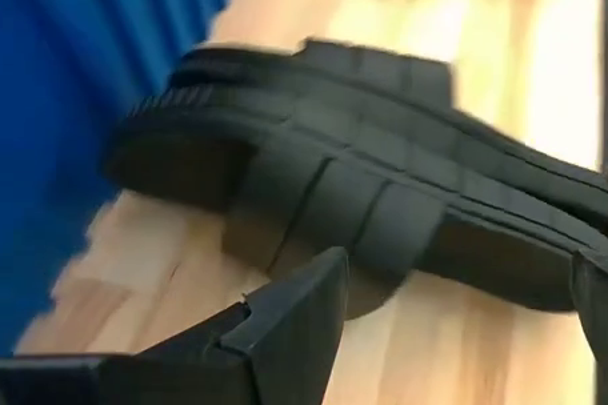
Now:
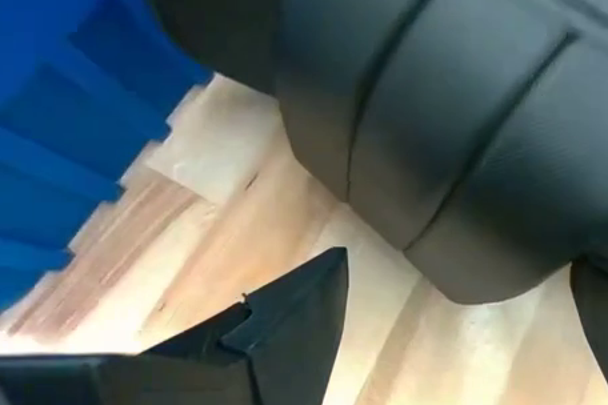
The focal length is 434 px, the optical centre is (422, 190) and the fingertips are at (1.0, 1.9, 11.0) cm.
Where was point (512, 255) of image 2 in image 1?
[375, 284]
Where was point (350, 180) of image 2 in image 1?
[277, 257]
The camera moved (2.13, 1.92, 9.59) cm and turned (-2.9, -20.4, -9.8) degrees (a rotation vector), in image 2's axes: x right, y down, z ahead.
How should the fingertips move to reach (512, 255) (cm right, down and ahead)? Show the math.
Same point in image 1: (375, 284)
Lens distortion: small, but there's too little parallax to triangulate reliably
Depth ≈ 9.5 cm
Right of the camera = (x − centre x) × depth ÷ focal length = (512 − 422) × 9.5 ÷ 434 = 2.0 cm
Down from the camera = (y − centre y) × depth ÷ focal length = (255 − 190) × 9.5 ÷ 434 = 1.4 cm
From the fingertips = (right, down, depth) − fingertips = (2.0, 1.4, 9.5) − (1.0, 1.9, 11.0) = (1.0, -0.5, -1.5) cm
Between the fingers? yes
